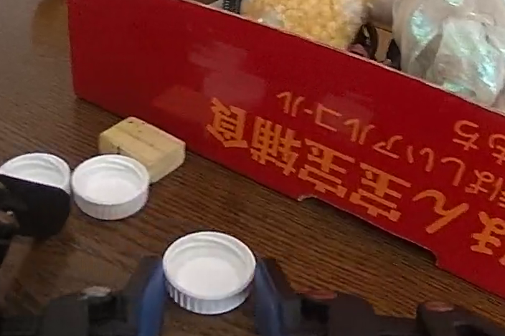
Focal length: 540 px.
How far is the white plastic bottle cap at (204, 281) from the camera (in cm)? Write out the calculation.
Actual span ≈ 2.6 cm
Edge pixels: (198, 314), (215, 231)
Apparent span = √((215 - 198)² + (314 - 231)²) = 85 px
Depth = focal length × actual span / apparent span = 540 × 2.6 / 85 = 16.5 cm
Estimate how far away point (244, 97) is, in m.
0.200
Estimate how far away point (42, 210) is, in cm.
16.3
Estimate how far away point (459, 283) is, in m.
0.179
